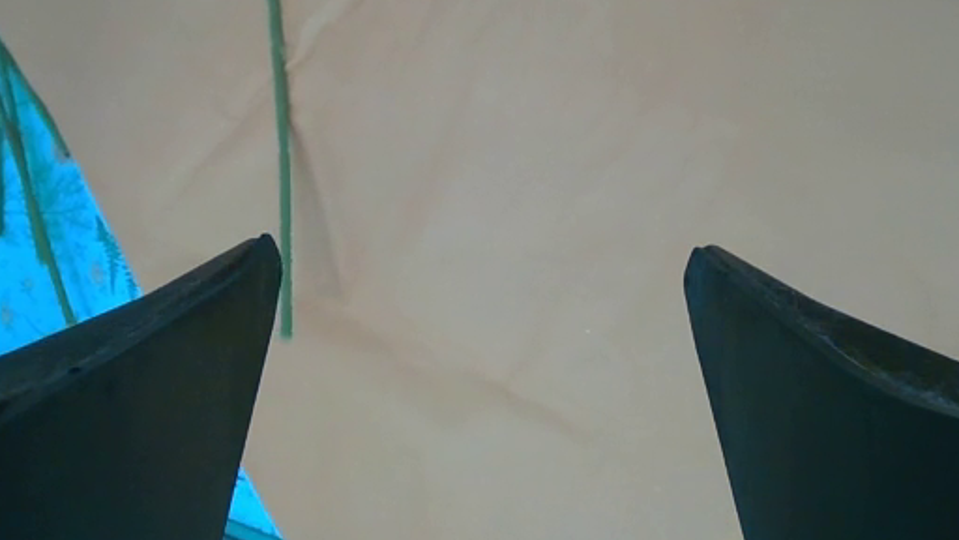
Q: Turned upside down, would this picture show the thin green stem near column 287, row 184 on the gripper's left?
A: no
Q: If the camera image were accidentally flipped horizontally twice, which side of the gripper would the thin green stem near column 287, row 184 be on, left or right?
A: left
